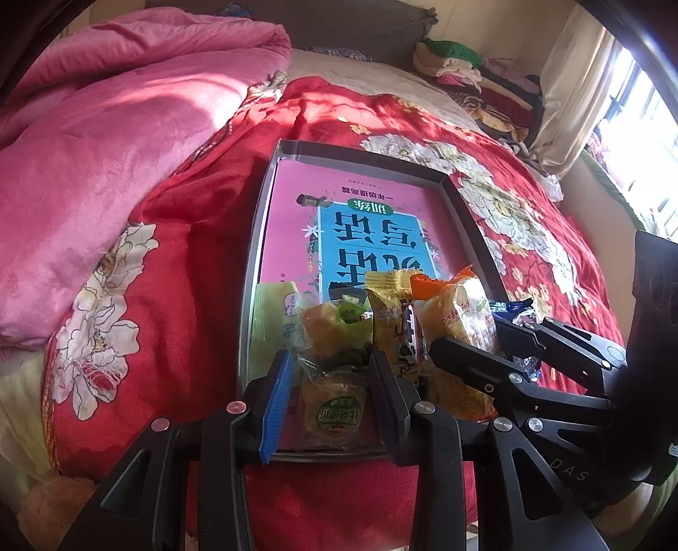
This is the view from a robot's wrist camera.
What depth would a depth sensor at the camera report for the round cake pkt at (335, 407) in cm? No need to be exact.
roughly 13 centimetres
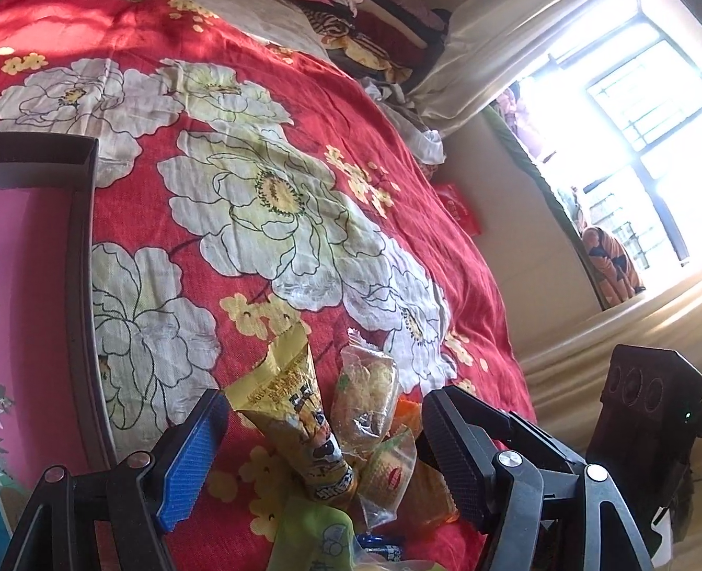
What depth would a depth sensor at the camera report for the yellow cone snack at (291, 415) in cm? No need to be exact.
roughly 10 centimetres
